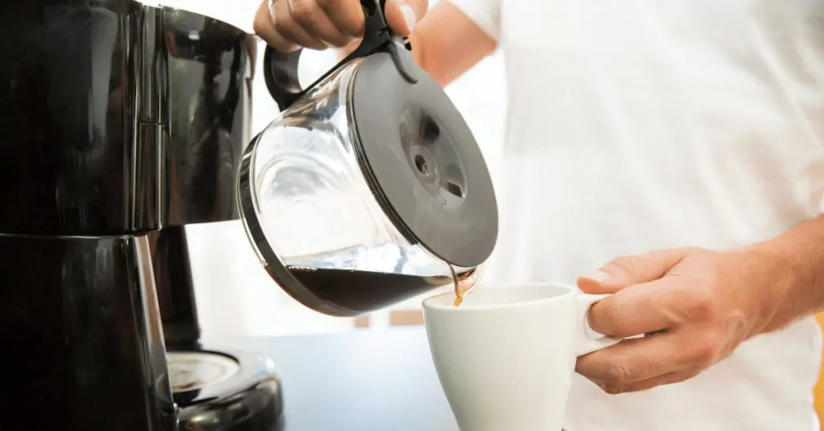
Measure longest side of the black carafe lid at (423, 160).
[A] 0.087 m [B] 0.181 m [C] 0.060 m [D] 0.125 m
[D] 0.125 m
